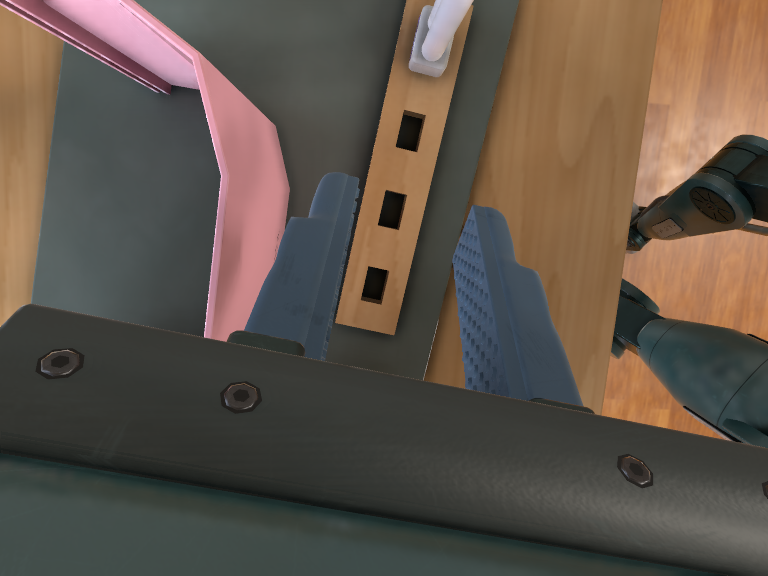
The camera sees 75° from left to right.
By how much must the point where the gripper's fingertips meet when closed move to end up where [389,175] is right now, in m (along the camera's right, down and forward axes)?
(-0.004, -0.050, 0.166)

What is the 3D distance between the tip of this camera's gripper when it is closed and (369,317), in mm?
186

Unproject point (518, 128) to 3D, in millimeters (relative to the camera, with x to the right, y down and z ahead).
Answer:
(92, -109, 343)

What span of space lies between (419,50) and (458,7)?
8.0cm

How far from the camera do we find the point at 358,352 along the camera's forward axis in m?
0.35

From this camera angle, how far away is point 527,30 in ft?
1.09

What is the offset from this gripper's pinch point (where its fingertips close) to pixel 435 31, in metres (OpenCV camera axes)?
(0.018, -0.104, 0.093)

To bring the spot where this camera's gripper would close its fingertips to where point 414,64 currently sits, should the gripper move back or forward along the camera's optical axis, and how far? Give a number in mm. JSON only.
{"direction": "forward", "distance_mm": 140}

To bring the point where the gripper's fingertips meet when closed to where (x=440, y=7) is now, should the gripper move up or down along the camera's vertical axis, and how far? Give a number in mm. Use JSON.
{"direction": "up", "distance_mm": 103}

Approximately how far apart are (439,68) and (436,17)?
0.185 ft

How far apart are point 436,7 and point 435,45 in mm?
18

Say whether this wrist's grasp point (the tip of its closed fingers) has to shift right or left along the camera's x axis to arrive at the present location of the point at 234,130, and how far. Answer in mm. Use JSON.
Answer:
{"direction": "left", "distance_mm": 65}

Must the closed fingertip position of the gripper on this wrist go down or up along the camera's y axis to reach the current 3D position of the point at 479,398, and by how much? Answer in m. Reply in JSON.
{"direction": "down", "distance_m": 0.036}

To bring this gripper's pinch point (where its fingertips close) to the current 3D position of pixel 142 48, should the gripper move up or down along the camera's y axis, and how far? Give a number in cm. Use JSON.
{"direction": "up", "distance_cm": 9.0}

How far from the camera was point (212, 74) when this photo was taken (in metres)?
0.18

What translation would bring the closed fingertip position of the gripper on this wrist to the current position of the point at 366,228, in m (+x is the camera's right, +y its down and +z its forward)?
(-0.019, -0.017, 0.171)

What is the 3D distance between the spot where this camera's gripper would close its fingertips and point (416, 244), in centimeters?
19.0

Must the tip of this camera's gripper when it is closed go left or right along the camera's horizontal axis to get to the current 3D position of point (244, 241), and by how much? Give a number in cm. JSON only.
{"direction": "left", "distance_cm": 6.6}

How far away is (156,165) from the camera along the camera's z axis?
12.71 inches

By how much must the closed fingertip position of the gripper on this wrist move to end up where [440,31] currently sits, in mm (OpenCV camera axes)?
(20, -102, 88)
